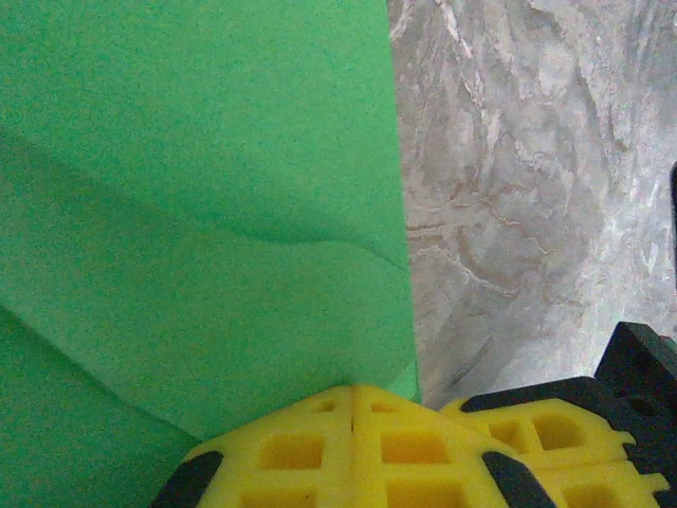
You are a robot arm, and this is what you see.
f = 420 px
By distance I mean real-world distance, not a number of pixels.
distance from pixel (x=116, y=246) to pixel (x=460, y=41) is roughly 0.08 m
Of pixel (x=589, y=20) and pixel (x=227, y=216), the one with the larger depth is pixel (x=589, y=20).
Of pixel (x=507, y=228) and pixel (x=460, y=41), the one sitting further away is pixel (x=507, y=228).
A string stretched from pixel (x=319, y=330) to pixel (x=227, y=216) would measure 0.03 m.
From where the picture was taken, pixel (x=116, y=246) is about 0.05 m away.
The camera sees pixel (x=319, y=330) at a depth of 0.08 m.
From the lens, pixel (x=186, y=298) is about 0.06 m away.
